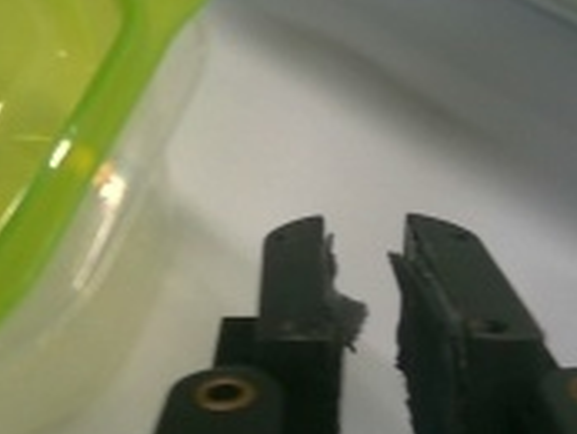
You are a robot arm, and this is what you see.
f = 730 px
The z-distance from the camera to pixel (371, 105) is 6.6 inches.
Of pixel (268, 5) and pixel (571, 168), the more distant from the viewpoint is pixel (268, 5).
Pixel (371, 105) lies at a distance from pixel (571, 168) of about 1.8 inches.
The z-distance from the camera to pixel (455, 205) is 5.9 inches.
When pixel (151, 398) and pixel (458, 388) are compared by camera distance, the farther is pixel (151, 398).
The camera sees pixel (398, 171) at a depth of 6.2 inches.
